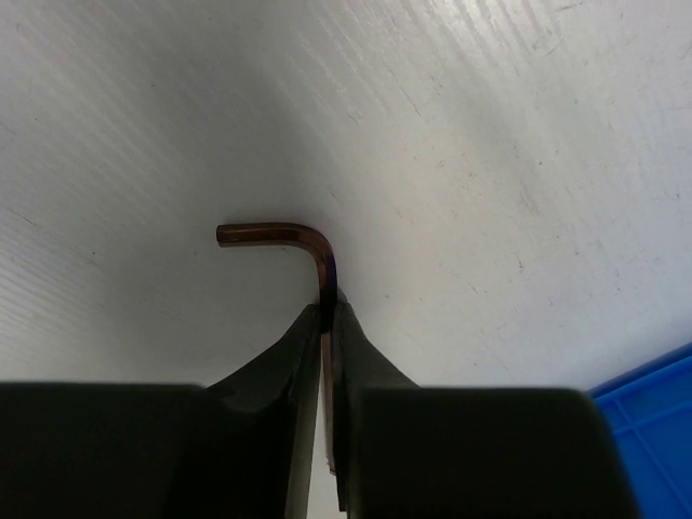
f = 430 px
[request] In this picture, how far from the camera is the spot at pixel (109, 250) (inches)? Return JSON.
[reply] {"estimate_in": 4.6}
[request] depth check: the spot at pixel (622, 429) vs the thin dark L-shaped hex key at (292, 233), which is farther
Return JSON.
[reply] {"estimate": "spot at pixel (622, 429)"}
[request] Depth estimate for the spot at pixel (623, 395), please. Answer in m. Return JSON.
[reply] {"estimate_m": 0.177}
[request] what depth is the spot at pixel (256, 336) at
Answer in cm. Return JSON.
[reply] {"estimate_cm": 14.1}
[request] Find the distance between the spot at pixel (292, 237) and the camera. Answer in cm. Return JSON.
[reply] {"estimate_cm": 11.5}
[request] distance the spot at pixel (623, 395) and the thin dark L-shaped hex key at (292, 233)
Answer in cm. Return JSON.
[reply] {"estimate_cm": 15.8}
